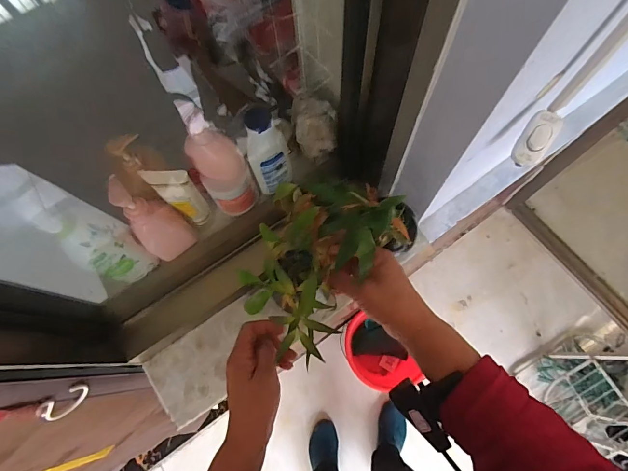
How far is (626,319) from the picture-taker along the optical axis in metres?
1.249

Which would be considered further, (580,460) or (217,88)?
(217,88)

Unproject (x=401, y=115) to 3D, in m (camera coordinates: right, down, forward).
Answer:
(0.103, -0.141, 0.424)

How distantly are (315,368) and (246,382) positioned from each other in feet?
3.134

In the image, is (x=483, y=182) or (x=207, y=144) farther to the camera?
(x=483, y=182)

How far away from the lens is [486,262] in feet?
4.380

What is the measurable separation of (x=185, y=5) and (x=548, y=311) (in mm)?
1820

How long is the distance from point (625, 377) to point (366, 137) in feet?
4.382

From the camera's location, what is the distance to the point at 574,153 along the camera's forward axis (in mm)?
1092

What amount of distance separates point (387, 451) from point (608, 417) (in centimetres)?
65.0

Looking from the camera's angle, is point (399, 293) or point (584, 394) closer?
point (399, 293)

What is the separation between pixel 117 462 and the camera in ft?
3.957

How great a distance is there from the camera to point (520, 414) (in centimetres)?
31.1

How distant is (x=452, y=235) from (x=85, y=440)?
1.243 meters

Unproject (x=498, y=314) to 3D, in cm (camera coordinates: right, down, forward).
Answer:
(66.4, 28.4, 129.5)

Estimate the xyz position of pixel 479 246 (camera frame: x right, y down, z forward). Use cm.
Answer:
(61.9, 4.2, 134.8)

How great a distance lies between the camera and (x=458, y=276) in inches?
52.14

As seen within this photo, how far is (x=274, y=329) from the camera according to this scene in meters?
0.428

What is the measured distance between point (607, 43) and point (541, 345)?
1231 mm

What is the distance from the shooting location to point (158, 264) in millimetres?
540

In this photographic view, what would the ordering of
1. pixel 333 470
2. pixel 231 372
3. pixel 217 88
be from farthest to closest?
pixel 217 88 → pixel 333 470 → pixel 231 372

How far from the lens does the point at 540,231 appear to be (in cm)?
134.4

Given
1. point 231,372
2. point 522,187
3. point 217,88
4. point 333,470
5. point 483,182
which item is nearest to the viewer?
point 231,372
